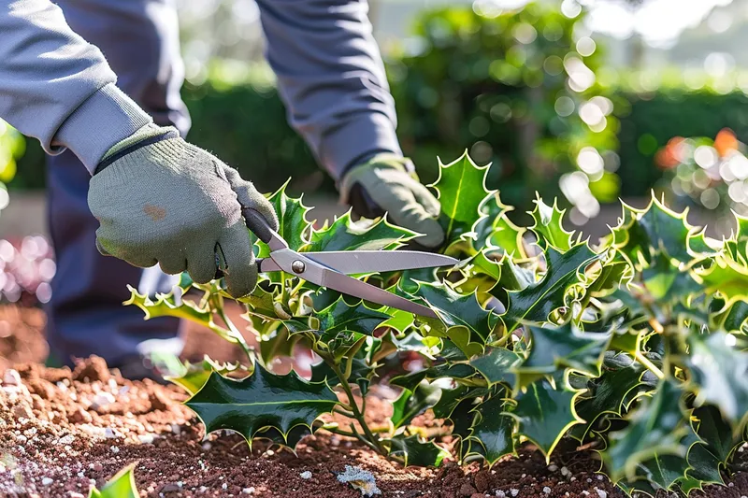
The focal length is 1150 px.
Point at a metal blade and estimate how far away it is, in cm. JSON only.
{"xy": [340, 282], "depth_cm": 68.4}
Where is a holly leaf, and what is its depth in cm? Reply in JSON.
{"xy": [260, 403], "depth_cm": 69.7}
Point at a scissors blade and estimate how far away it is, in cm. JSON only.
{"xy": [379, 260], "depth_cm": 69.2}
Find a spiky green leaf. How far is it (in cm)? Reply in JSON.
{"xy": [549, 286], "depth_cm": 64.8}
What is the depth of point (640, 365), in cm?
64.7
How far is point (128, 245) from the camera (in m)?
0.69
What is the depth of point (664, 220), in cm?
58.2
